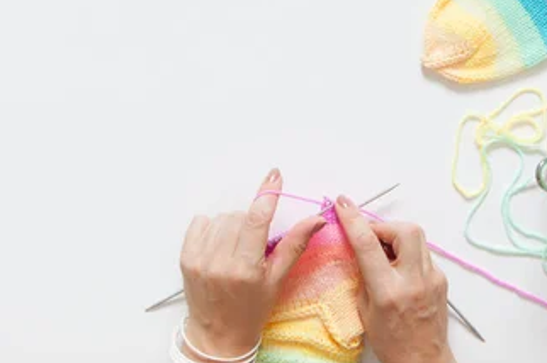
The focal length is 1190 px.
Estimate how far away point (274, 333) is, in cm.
90.1
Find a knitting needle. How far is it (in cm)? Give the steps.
Location: (179, 292)
Opposite edges: (145, 312), (396, 187)
Span in the image = √((396 - 145)² + (312 - 187)²) = 280 px
Actual span ≈ 21.4 cm
Depth = focal length · actual span / span in the image = 1190 · 21.4 / 280 = 91.0 cm
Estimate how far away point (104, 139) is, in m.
0.916
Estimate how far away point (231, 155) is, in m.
0.910
